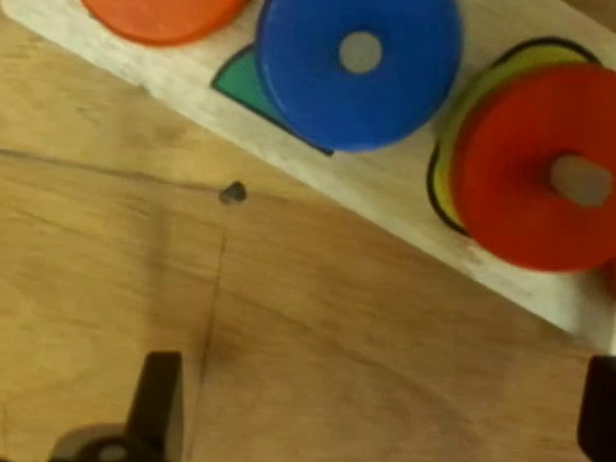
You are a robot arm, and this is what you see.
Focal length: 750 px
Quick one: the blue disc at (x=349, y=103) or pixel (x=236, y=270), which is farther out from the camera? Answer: Pixel (x=236, y=270).
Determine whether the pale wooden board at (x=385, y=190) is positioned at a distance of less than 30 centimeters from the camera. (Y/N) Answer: Y.
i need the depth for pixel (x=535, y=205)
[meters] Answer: Approx. 0.145 meters.
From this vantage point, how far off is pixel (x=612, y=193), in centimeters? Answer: Approx. 14.4 centimeters.
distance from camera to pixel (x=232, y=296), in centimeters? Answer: Approx. 17.5 centimeters.
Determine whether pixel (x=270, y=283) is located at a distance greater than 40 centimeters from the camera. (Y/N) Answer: N.
